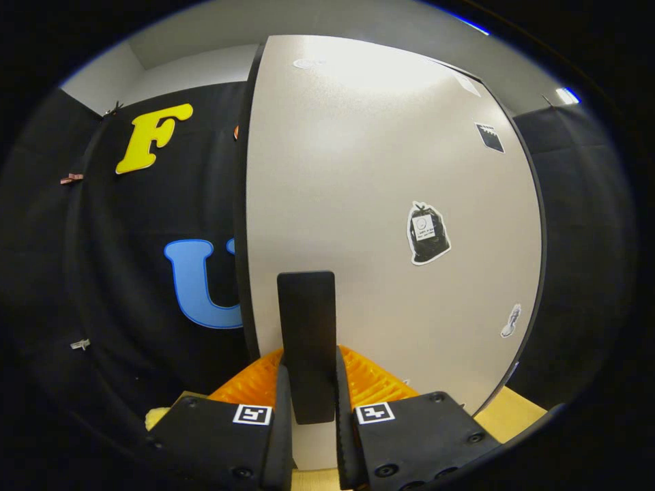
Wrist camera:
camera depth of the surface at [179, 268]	49.5 cm
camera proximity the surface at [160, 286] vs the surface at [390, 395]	the surface at [390, 395]
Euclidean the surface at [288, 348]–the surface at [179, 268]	53.1 cm
